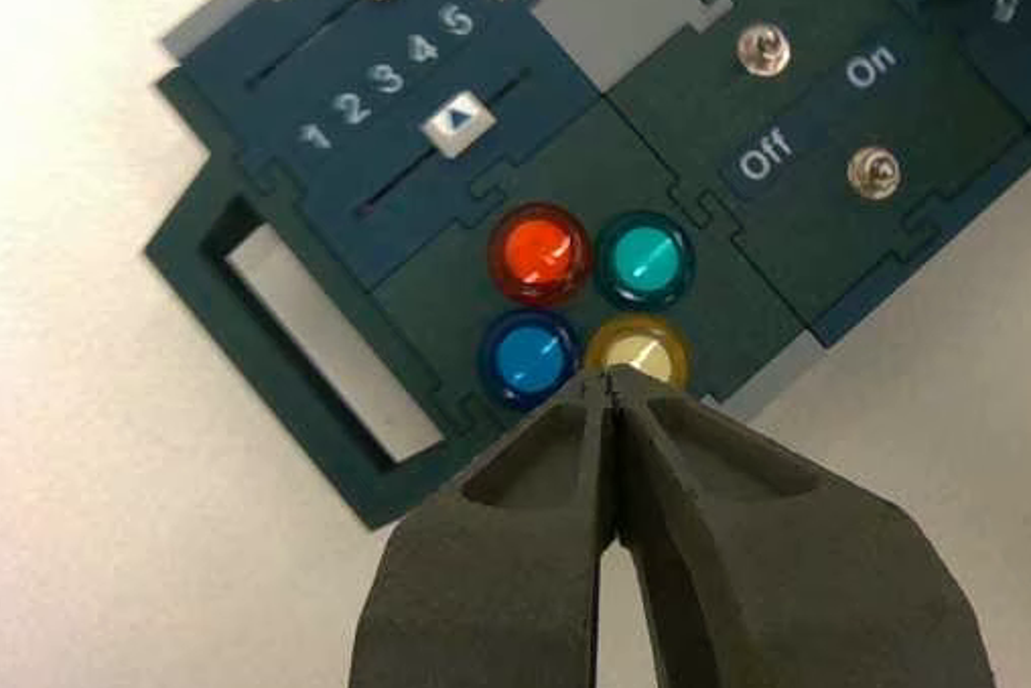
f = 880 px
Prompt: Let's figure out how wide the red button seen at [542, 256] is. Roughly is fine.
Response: approx. 31 mm

